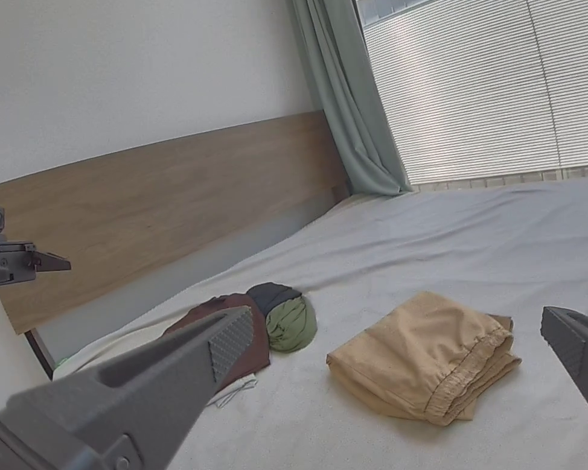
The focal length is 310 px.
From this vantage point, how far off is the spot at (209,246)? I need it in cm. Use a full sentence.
Relative to the camera, the spot at (209,246) sits at a depth of 119.1cm.
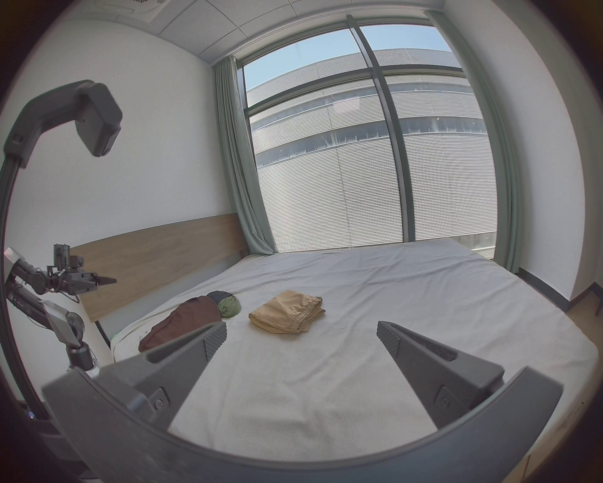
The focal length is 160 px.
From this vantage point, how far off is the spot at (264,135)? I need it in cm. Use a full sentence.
Relative to the camera, the spot at (264,135) sits at a depth of 153.8cm.
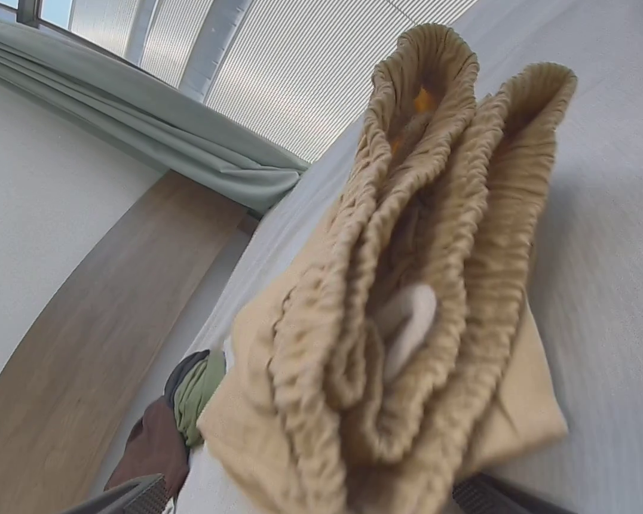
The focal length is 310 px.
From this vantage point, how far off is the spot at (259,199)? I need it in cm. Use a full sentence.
Relative to the camera, the spot at (259,199) sits at a depth of 121.5cm.
